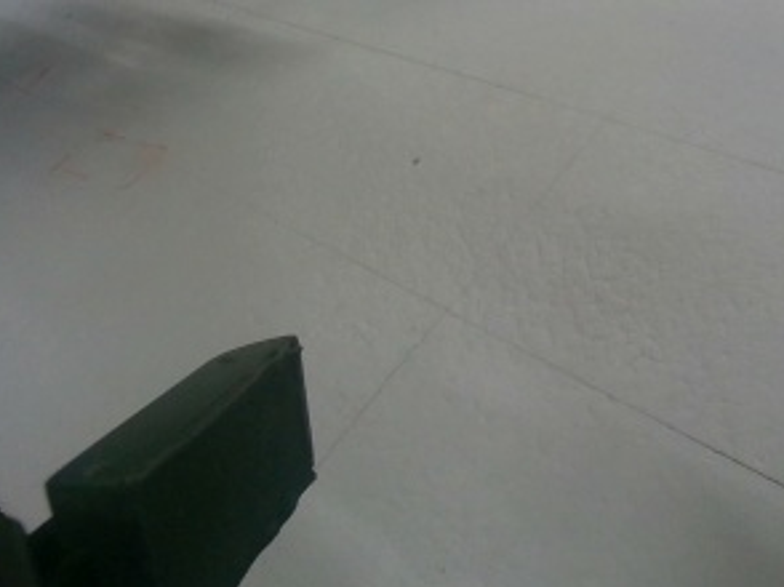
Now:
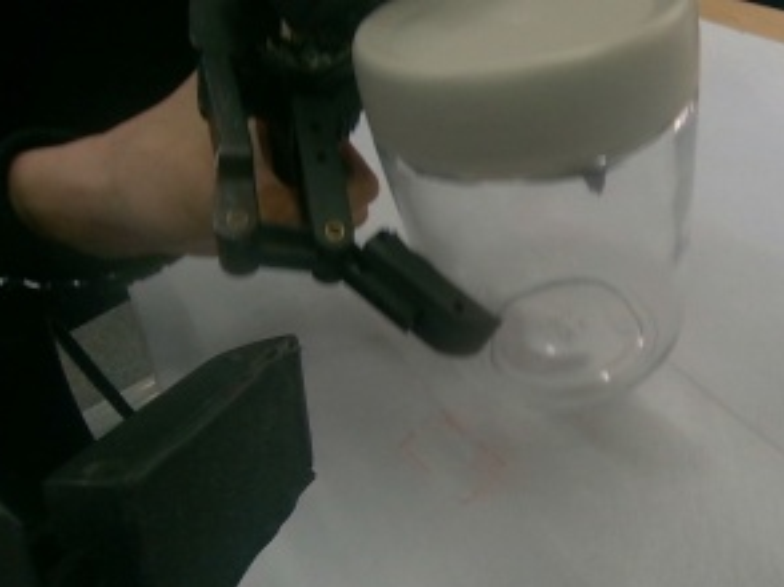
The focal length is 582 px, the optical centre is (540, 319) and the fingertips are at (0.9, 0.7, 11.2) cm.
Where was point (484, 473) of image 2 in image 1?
[145, 162]
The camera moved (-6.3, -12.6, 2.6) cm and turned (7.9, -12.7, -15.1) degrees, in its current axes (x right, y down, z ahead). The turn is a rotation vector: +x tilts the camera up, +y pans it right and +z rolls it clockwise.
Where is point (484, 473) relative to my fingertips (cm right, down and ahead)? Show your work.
Match in image 1: (145, 162)
Lens distortion: small
With the camera's turn undone = (145, 162) rotated by (-7.9, 12.7, 15.1) degrees = (355, 188)
Disparity in y = 188 - 473 = -285 px
Pixels from centre = 188 - 319 = -131 px
Depth = (focal length · move down - pixels from centre · move ahead) / disparity = (582 · (-12.6) - (-131) · 2.6) / (-285) = (-7333.2 - (-340.6)) / (-285) = -6992.6 / (-285) = 24.5 cm
Right of the camera = (x - centre x) · depth / focal length = (484 - 540) · 24.5 / 582 = -2.4 cm
Down from the camera = (y - centre y) · depth / focal length = (473 - 319) · 24.5 / 582 = 6.5 cm
From the fingertips = (right, down, depth) - fingertips = (-2.4, 6.5, 24.5) - (0.9, 0.7, 11.2) = (-3.3, 5.8, 13.3) cm
Is that point where the fingertips would close? no
